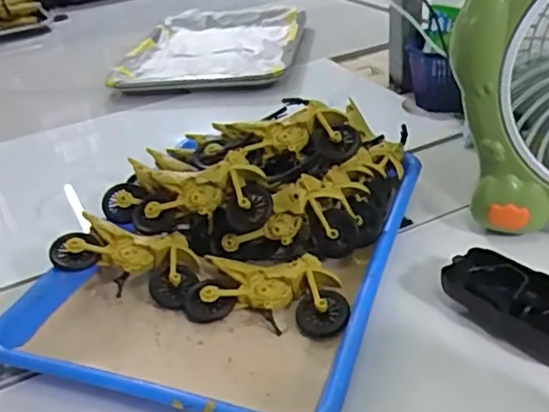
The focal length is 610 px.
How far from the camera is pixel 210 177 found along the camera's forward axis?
0.476 meters

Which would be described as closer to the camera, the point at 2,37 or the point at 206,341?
the point at 206,341

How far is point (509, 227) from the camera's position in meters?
0.487

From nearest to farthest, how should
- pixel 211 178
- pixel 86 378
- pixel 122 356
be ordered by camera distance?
pixel 86 378, pixel 122 356, pixel 211 178

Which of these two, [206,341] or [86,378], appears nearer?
[86,378]

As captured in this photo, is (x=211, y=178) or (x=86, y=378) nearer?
(x=86, y=378)

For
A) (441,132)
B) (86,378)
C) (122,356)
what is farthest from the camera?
(441,132)

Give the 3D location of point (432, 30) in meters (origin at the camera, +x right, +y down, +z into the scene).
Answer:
(0.195, -0.216, 0.754)

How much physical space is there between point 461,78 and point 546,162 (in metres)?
0.092

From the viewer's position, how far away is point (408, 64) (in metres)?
0.749

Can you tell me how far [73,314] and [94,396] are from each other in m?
0.081

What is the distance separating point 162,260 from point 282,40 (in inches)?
22.60

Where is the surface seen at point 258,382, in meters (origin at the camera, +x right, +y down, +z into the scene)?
(-0.011, 0.115, 0.393)

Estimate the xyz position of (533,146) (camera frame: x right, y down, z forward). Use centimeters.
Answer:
(19.7, -4.5, 45.9)

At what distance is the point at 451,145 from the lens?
0.643 meters

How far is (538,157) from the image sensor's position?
462mm

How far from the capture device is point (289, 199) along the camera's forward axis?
0.469 m

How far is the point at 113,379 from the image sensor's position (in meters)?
0.368

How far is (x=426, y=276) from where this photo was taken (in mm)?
467

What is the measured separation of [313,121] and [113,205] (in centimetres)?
18.3

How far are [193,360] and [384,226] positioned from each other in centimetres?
18.0

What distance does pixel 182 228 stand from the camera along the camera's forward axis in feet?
1.666

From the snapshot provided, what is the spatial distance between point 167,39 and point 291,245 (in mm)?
626
